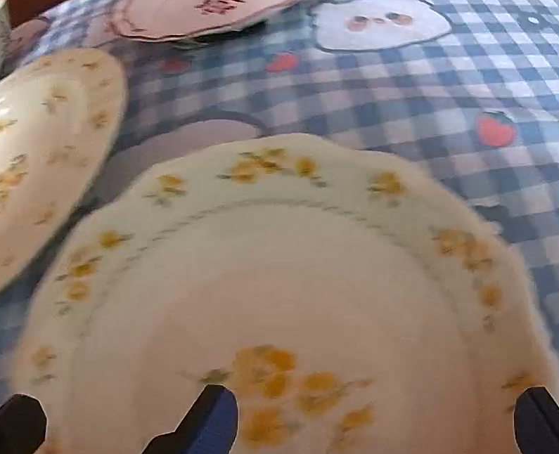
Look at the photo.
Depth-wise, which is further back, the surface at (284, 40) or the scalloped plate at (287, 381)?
I think the surface at (284, 40).
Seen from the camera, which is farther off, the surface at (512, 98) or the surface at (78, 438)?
The surface at (512, 98), I'd say.
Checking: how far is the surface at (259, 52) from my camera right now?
0.285m.
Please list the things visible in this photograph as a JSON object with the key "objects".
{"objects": ["cream plate with yellow flowers in the foreground", "floral plate at the left", "pinkish plate at the top", "blue and white checked tablecloth", "dark gripper fingers"]}
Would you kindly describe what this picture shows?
The picture shows a cream plate decorated with yellow flowers on a blue and white checked tablecloth, with two other plates partly in view and dark gripper fingers at the lower edge.
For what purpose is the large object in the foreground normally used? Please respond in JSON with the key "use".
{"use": "serving or holding food"}
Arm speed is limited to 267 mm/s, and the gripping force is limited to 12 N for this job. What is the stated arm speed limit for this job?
The arm speed limit is 267 mm/s.
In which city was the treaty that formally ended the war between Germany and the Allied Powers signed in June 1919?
The treaty was signed in Versailles, France.
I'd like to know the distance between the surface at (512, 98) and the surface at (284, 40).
They're about 0.159m apart.
